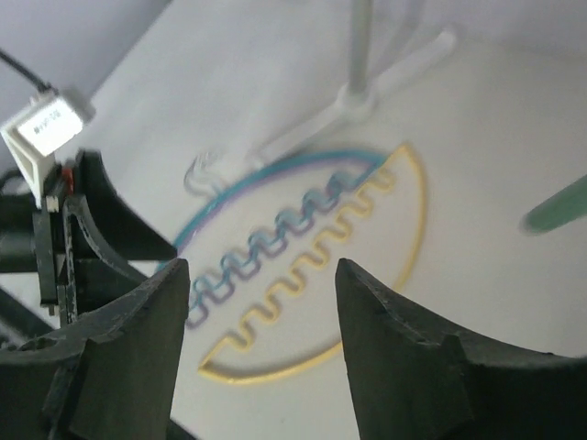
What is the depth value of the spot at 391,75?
62.1 cm
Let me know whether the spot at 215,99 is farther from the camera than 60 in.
nope
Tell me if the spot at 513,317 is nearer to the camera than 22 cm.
nope
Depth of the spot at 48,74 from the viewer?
70.8 cm
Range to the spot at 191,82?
70.0 cm
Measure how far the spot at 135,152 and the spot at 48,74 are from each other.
25.4 cm
